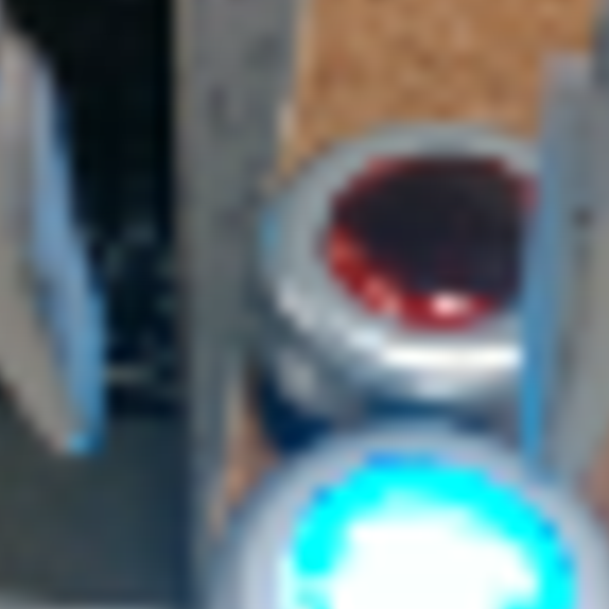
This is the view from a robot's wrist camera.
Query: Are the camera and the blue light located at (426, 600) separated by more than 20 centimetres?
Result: Yes
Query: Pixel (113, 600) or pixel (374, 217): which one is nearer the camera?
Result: Pixel (374, 217)
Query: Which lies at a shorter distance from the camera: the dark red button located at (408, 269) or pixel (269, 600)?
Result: Pixel (269, 600)
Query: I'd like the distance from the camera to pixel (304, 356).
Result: 31.4 centimetres
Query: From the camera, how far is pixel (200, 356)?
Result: 158.1 centimetres
